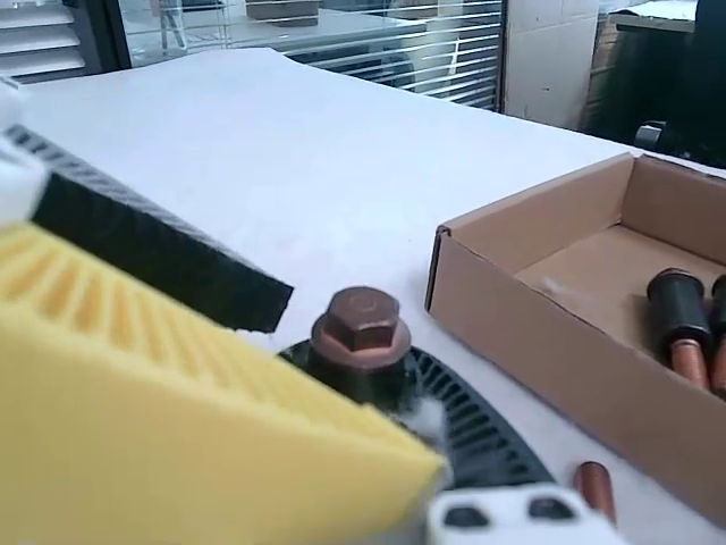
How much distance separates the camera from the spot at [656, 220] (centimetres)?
approximately 27.4 cm
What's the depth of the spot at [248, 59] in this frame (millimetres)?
approximately 598 mm
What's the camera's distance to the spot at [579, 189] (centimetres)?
approximately 25.2 cm
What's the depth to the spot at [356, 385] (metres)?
approximately 0.110 m
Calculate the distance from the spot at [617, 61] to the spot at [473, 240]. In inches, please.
approximately 50.2 in
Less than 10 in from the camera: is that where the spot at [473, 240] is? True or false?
true
